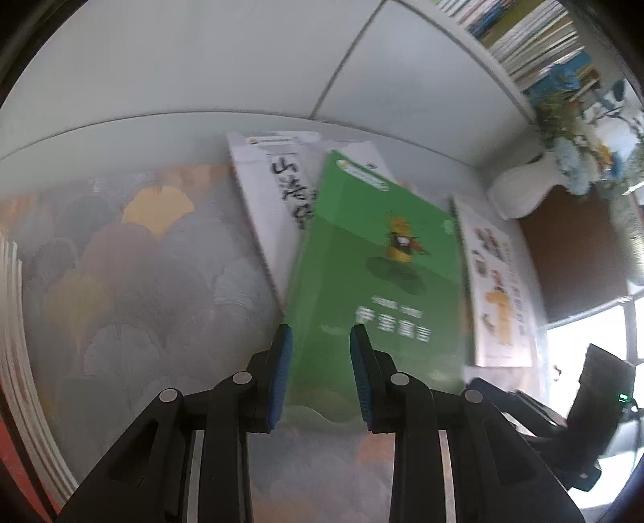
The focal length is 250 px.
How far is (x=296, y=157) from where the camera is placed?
0.677 feet

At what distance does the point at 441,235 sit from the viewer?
0.764 ft

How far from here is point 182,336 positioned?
0.398 ft

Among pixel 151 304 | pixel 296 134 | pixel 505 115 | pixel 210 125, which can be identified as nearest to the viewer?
pixel 151 304

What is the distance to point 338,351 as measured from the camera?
0.148 metres

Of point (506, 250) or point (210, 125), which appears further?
point (506, 250)

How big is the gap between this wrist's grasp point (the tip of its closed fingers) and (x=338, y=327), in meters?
0.027

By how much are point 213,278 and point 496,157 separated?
0.535 m

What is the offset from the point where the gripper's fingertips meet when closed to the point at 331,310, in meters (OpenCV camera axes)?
(0.008, -0.007, 0.026)

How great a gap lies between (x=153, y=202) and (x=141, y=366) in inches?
4.28

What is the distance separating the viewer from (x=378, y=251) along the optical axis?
190 millimetres

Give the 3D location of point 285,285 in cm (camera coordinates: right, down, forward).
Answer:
(-2.2, 1.1, 15.9)

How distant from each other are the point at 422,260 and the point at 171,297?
0.198 metres

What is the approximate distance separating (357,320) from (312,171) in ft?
0.433

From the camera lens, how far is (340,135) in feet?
0.797

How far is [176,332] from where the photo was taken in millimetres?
120

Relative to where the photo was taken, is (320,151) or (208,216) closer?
(208,216)

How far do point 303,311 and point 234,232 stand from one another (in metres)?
0.070

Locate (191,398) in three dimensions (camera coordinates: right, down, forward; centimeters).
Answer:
(-4.4, 4.5, 6.8)

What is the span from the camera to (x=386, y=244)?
0.644ft

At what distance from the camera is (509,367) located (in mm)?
226

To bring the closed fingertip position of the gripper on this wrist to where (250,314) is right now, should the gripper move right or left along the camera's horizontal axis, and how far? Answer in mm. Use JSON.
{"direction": "left", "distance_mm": 41}

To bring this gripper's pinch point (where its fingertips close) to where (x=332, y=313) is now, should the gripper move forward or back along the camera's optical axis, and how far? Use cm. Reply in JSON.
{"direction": "forward", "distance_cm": 2.6}

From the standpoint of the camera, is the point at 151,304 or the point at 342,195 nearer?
the point at 151,304

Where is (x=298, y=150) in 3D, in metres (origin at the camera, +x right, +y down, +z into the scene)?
(-0.019, -0.109, 0.211)

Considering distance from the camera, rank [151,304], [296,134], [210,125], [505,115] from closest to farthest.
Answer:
1. [151,304]
2. [210,125]
3. [296,134]
4. [505,115]

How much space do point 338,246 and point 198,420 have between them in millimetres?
143
